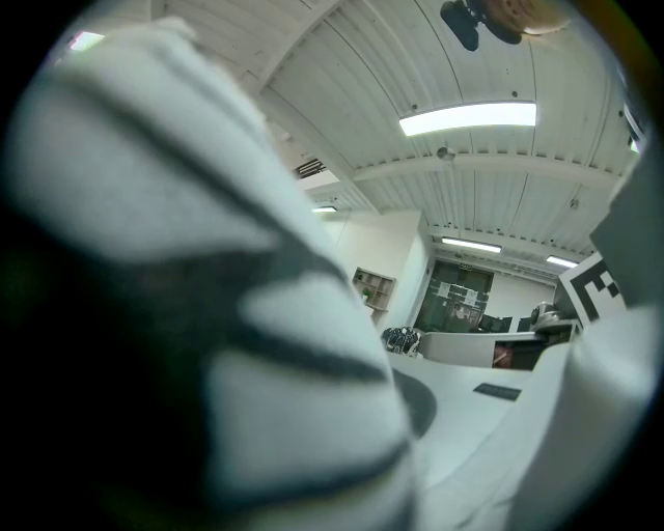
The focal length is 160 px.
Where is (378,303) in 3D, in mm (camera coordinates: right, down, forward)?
(858, 723, 2757)

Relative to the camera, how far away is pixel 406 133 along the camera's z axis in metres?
1.115

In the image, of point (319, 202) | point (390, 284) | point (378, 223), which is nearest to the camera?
point (390, 284)

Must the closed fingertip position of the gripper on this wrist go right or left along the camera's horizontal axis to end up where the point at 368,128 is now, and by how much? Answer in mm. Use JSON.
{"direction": "right", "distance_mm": 468}

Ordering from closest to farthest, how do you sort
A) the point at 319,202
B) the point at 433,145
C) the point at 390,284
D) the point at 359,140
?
the point at 433,145, the point at 359,140, the point at 390,284, the point at 319,202

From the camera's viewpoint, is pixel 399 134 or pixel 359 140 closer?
pixel 399 134

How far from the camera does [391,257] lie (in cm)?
294.0

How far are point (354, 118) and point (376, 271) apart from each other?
2.577 metres

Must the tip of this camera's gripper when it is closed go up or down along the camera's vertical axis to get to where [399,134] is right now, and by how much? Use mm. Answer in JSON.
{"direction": "up", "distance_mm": 1643}

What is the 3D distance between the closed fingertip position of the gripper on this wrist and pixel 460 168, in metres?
2.283

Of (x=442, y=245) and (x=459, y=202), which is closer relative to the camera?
(x=459, y=202)

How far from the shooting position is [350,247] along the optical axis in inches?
147.68

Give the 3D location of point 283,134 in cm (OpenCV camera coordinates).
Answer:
(-209.7, -574.1, 558.2)

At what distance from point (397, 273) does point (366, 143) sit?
7.233ft

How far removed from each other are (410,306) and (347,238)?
2.281 meters

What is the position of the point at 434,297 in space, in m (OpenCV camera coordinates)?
(3.148, 1.016, 4.241)

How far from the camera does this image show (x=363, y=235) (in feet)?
11.777

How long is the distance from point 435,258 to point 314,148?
14.814ft

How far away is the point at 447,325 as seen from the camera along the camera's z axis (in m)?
3.762

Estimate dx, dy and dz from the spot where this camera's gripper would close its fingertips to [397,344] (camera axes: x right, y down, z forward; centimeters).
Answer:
(115.4, 136.2, 232.7)

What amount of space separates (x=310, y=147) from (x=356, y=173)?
0.891 m

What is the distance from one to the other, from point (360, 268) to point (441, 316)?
10.162 feet

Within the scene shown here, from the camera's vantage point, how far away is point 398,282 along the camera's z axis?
105.72 inches

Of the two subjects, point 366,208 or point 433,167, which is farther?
point 366,208

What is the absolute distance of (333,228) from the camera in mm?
4384

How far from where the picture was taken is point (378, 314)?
2601 millimetres

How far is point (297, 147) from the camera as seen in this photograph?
250.72 inches
